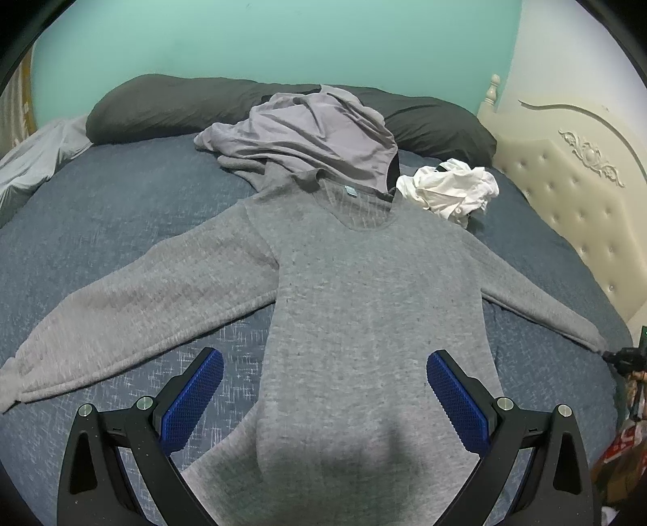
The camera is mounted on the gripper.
> depth from camera for the spot at pixel column 367, row 94
In inches, please.
32.3
> How far does the camera sit from the spot at pixel column 493, row 191, in inches?
17.9
> Could you work out the distance between the spot at pixel column 436, row 348 and the spot at pixel column 339, row 314, in inches?
5.0
> In terms of distance to the camera, which is greater: the spot at pixel column 480, row 223 or the spot at pixel column 415, row 322?
spot at pixel column 480, row 223
